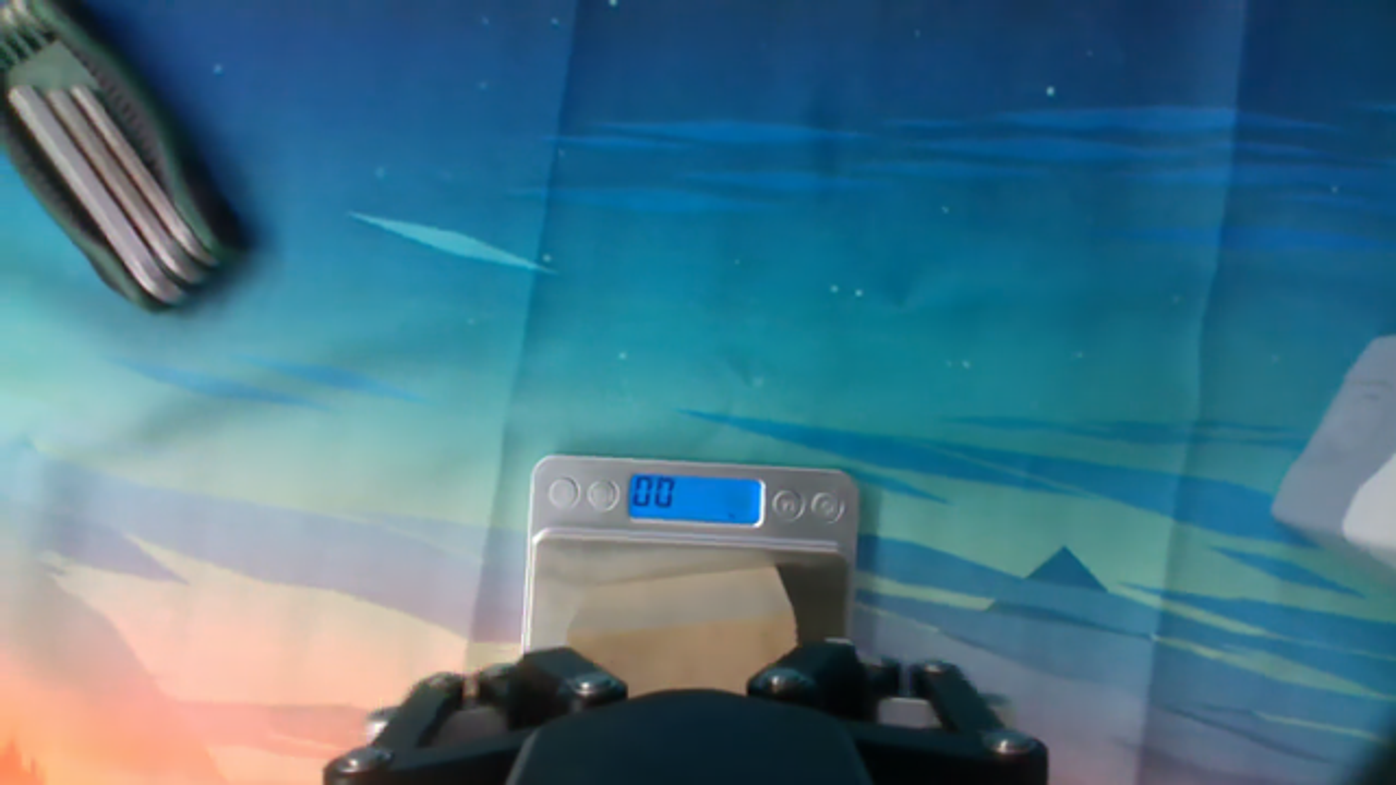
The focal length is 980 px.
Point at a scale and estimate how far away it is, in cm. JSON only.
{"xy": [646, 524], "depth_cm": 31.4}
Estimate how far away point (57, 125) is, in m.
0.308
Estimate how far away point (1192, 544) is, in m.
0.323
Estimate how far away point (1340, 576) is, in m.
0.323
